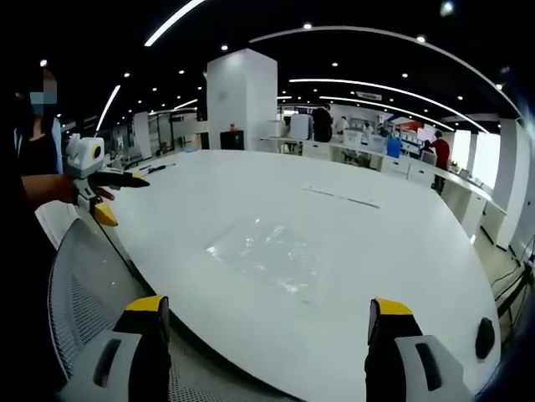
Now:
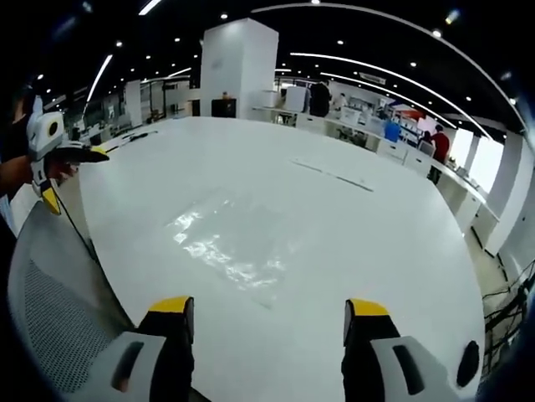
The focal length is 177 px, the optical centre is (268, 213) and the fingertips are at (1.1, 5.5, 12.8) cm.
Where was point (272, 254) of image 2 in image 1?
[303, 266]
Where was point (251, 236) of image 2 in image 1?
[282, 253]
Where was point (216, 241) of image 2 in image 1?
[252, 258]
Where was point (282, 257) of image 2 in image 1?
[311, 268]
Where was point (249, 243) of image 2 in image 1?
[281, 258]
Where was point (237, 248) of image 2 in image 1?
[272, 263]
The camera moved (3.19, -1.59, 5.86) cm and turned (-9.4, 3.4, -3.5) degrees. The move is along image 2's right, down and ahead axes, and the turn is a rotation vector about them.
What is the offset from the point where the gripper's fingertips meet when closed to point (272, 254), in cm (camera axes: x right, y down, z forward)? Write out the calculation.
In image 1: (303, 266)
Lens distortion: too large to triangulate
Depth ≈ 26.8 cm
Right of the camera = (x - centre x) · depth / focal length = (272 - 268) · 26.8 / 177 = 0.6 cm
Down from the camera = (y - centre y) · depth / focal length = (254 - 213) · 26.8 / 177 = 6.2 cm
Offset = (right, down, depth) - fingertips = (0.6, 6.2, 26.8) - (1.1, 5.5, 12.8) = (-0.5, 0.7, 14.0) cm
Is that point where the fingertips would close? no
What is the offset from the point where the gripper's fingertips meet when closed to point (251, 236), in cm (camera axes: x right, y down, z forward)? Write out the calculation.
In image 1: (282, 253)
Lens distortion: small
With the camera's turn undone = (282, 253) rotated by (9.4, -3.4, 3.5) degrees = (270, 224)
Disparity in x = 270 - 251 = 19 px
Pixels from centre = 270 - 268 = 2 px
Depth = (focal length · move right - pixels from centre · move ahead) / disparity = (177 · 3.19 - 2 · 5.86) / 19 = (564.63 - 11.72) / 19 = 552.91 / 19 = 29.1 cm
Right of the camera = (x - centre x) · depth / focal length = (251 - 268) · 29.1 / 177 = -2.8 cm
Down from the camera = (y - centre y) · depth / focal length = (236 - 213) · 29.1 / 177 = 3.8 cm
Offset = (right, down, depth) - fingertips = (-2.8, 3.8, 29.1) - (1.1, 5.5, 12.8) = (-3.9, -1.7, 16.3) cm
Is that point where the fingertips would close? no
